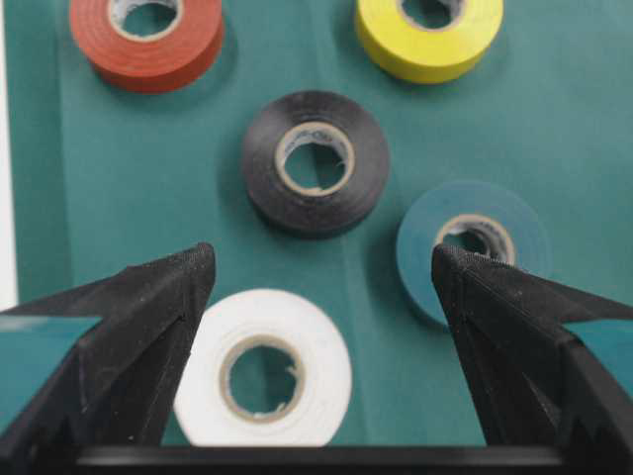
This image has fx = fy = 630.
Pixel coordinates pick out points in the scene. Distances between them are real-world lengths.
Input: Please estimate how far pixel (x=375, y=309) lies from pixel (x=100, y=179).
Output: ~5.8 inches
Input: How far does pixel (x=100, y=179) lie from the point of view of this shot?
Output: ~12.1 inches
Input: Range to pixel (x=22, y=149)?
Output: ~12.1 inches
Input: Could you check if pixel (x=601, y=47) is closer to the camera than 6 inches? Yes or no?
Output: no
Input: Estimate how far from the lens pixel (x=533, y=147) is.
Output: ~12.7 inches
Input: What's the camera depth reading for pixel (x=135, y=212)?
Output: ~12.0 inches
